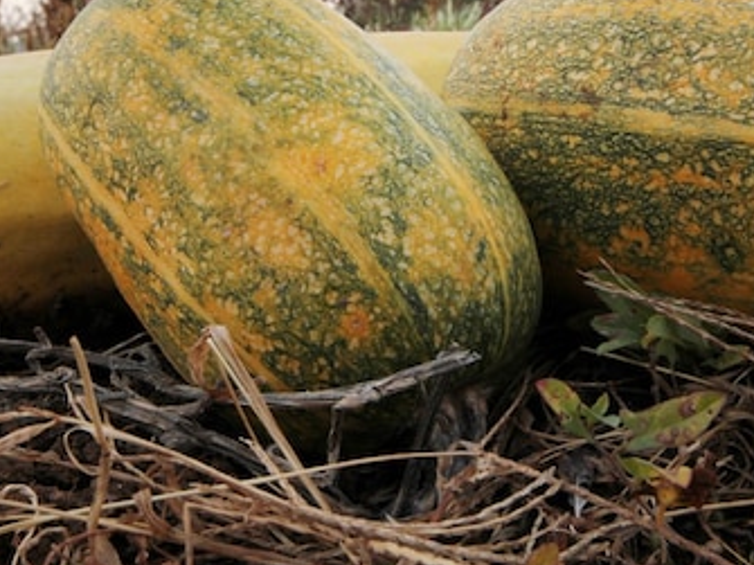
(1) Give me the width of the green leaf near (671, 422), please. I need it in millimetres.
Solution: 21 millimetres
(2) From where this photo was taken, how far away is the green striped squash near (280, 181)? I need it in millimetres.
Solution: 601 millimetres
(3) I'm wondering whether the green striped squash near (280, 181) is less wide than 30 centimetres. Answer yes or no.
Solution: yes
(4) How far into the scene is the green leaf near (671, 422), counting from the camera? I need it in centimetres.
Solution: 57 centimetres
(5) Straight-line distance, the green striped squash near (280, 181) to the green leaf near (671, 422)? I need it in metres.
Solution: 0.21 metres
